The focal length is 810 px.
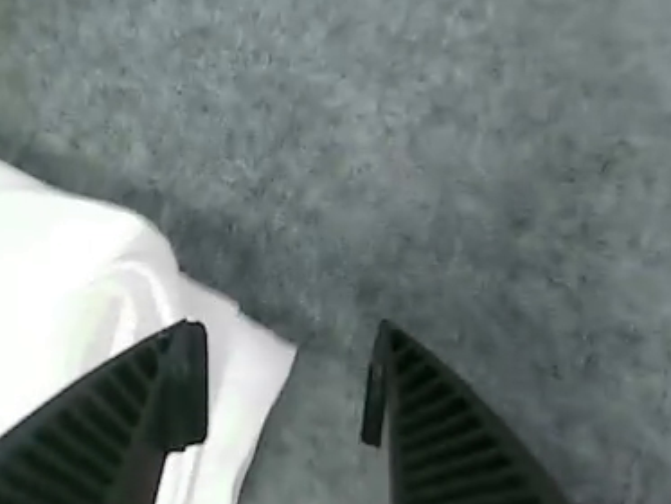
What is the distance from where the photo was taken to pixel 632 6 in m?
0.274

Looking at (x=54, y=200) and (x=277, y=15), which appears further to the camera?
(x=277, y=15)

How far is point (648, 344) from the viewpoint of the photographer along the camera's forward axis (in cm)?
26.1

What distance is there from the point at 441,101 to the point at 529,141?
31 millimetres

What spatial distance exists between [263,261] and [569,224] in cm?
9.7

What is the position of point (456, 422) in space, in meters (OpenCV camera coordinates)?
(0.016, 0.022, 0.109)

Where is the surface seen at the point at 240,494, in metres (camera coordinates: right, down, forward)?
(-0.026, 0.065, 0.222)

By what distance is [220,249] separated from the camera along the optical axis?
227mm

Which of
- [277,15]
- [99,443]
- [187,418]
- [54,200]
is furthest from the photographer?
[277,15]

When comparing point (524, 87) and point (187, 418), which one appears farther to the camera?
point (524, 87)

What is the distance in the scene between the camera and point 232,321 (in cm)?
21.8

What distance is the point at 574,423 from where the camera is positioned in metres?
0.251

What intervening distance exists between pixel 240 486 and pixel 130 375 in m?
0.115

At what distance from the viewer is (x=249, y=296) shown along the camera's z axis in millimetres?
228

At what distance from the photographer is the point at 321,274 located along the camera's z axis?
9.24 inches

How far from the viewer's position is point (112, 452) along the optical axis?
0.100 metres

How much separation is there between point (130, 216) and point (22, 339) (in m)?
0.043

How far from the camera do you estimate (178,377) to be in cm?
11.8

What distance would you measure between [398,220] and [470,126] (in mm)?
38

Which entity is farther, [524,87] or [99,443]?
[524,87]

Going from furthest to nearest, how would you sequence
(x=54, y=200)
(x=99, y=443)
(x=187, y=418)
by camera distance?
1. (x=54, y=200)
2. (x=187, y=418)
3. (x=99, y=443)

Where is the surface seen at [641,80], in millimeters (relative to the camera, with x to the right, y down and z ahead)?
(99, -56, 272)

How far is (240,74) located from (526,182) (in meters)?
0.094
